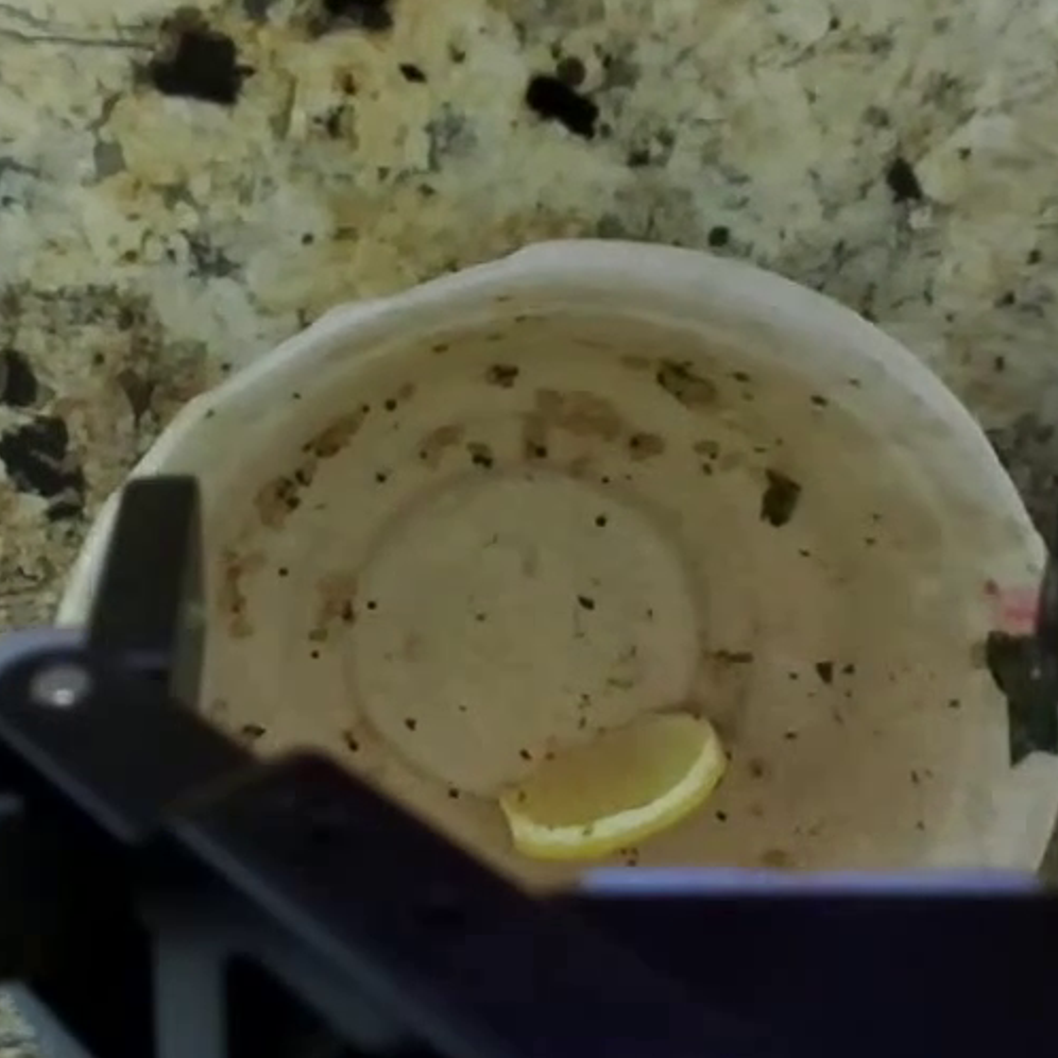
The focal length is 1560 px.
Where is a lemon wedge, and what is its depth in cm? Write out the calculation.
Position in the image: (627, 782)
Edges: (512, 833), (720, 746)
Size in the image = √((720 − 512)² + (833 − 746)²) = 225 px
Actual size ≈ 5.2 cm
Depth = focal length × actual size / size in the image = 1560 × 5.2 / 225 = 36.1 cm
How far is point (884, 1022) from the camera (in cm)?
8.5
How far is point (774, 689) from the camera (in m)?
0.370
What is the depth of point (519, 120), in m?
0.335
